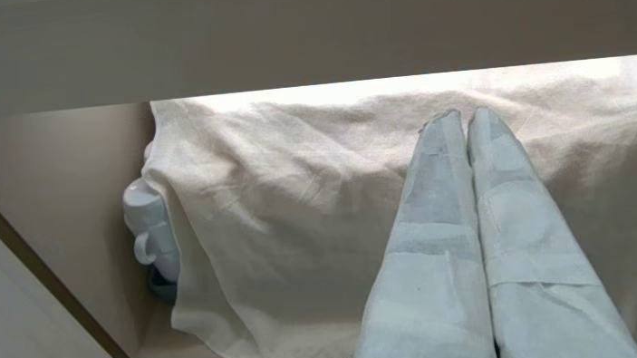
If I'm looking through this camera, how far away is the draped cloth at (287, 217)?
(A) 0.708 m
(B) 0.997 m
A
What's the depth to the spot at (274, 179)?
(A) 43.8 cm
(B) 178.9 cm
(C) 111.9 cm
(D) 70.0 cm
D
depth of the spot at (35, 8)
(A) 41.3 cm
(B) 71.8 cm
A
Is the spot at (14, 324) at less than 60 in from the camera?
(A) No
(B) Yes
B
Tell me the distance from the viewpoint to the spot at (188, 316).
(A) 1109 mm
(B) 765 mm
B
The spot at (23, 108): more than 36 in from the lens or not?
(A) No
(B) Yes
A
